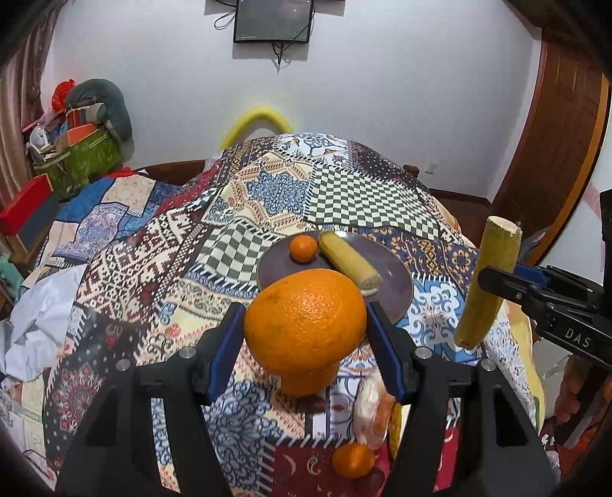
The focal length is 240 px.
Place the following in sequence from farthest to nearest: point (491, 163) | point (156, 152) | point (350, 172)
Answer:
point (491, 163) > point (156, 152) > point (350, 172)

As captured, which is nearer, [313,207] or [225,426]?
[225,426]

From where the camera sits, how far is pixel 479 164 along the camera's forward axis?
1.555 m

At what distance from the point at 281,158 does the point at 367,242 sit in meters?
0.287

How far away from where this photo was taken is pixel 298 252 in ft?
1.009

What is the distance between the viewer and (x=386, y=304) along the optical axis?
25.5 centimetres

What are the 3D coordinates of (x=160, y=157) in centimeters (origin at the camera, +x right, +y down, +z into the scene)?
(-97.6, -59.3, 126.4)

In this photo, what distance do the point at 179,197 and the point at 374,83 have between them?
1.276m

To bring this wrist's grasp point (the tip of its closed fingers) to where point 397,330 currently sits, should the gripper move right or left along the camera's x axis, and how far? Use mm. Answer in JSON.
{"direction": "right", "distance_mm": 39}

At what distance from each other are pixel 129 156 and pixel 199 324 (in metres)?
1.637

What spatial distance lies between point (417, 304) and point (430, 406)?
0.788ft

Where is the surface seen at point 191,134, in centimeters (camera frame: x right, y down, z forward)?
(-71.4, -69.3, 120.8)

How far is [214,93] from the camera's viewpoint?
1.060m

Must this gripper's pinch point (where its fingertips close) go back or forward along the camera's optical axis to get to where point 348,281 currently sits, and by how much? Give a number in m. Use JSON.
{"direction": "back", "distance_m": 0.020}

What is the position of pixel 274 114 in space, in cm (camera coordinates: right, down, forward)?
(-18.7, -76.7, 120.3)

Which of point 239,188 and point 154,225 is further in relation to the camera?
point 239,188

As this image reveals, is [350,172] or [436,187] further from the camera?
[436,187]

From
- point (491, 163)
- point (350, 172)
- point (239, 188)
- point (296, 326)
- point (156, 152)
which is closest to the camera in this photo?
point (296, 326)

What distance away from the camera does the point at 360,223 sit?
15.78 inches

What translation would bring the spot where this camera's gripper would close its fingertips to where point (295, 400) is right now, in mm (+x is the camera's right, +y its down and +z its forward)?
(-10, 102, 47)

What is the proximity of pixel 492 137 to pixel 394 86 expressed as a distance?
104.7 centimetres

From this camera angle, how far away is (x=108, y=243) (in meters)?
0.522

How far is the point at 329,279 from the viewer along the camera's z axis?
106 millimetres

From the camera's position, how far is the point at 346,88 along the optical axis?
1.140 metres

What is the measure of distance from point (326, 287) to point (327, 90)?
1394 millimetres

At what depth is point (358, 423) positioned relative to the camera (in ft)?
0.499

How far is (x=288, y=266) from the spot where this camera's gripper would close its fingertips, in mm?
174
